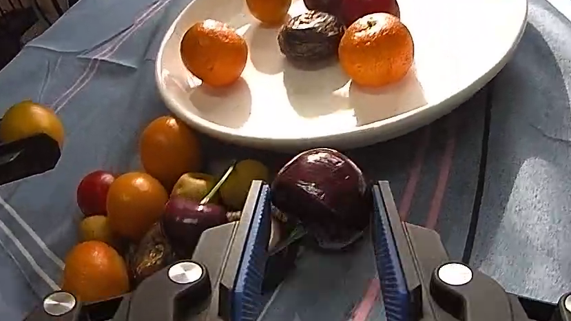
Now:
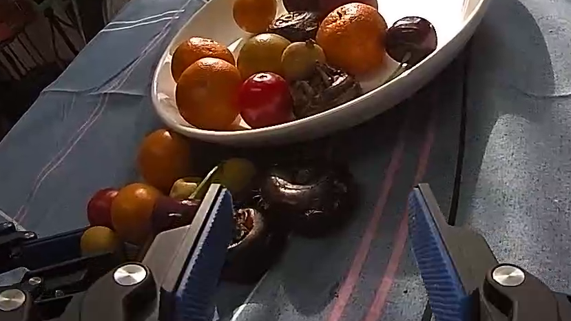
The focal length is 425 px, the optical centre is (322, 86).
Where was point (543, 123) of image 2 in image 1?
[560, 167]
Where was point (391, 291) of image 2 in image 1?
hidden
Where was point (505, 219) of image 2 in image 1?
[528, 260]
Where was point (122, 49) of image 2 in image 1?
[116, 13]
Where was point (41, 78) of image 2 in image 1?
[16, 24]
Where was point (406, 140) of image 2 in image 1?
[425, 164]
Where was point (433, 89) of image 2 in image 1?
[455, 115]
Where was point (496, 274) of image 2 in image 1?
on the gripper
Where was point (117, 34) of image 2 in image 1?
out of view
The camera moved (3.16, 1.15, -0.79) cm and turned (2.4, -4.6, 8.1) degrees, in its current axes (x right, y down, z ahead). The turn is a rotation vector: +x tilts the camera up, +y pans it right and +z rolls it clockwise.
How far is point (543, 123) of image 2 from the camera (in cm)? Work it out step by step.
Same point in image 1: (560, 167)
Lens distortion: too large to triangulate
Depth ≈ 17.1 cm
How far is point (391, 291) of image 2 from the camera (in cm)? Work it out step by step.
Same point in image 1: hidden, so can't triangulate
Depth ≈ 14.8 cm
